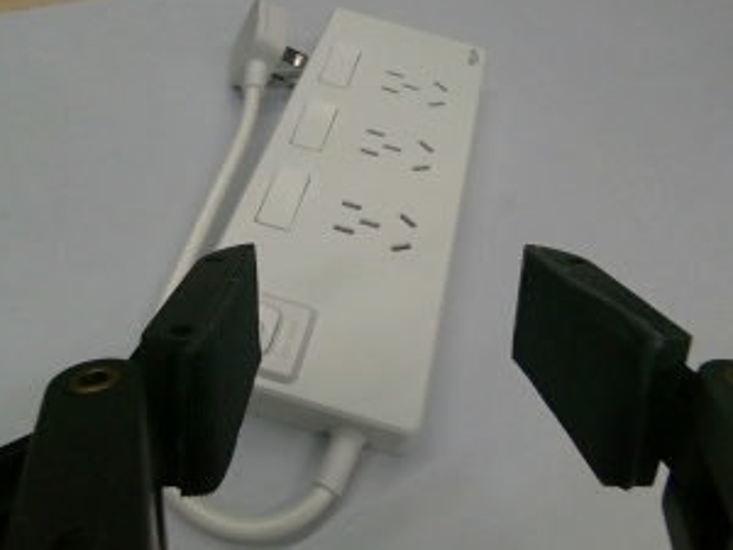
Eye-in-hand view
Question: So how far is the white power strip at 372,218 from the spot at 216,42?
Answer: 158mm.

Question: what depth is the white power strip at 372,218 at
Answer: 212mm.

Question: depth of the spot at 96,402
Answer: 66mm.

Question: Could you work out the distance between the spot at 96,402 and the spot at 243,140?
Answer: 189mm.

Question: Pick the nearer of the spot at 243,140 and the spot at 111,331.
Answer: The spot at 111,331.

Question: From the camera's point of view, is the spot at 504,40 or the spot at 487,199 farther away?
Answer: The spot at 504,40.

